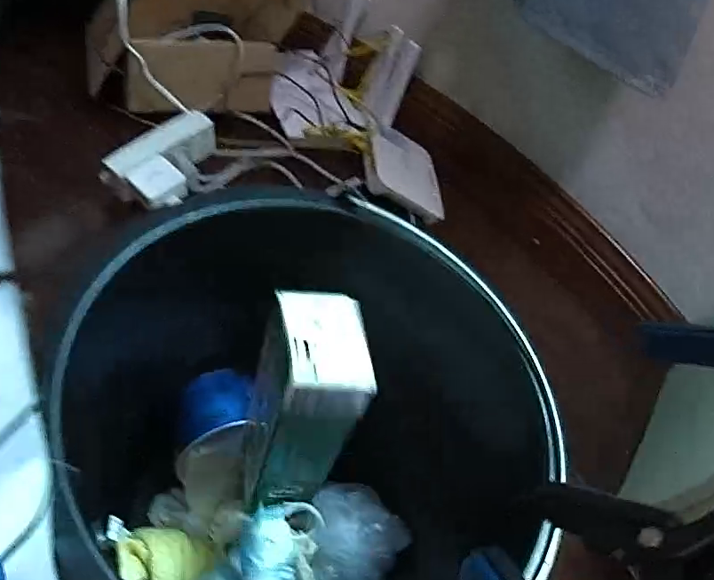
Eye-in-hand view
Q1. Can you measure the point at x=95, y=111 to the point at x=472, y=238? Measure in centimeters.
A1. around 53.2 centimeters

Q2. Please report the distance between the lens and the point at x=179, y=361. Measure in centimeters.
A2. around 32.5 centimeters

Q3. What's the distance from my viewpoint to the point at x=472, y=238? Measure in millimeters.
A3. around 735 millimeters

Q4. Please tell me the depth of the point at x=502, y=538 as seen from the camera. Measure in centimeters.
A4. around 23.6 centimeters

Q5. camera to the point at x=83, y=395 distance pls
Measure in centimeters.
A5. around 22.4 centimeters

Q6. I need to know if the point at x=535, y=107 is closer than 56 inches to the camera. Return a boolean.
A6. true

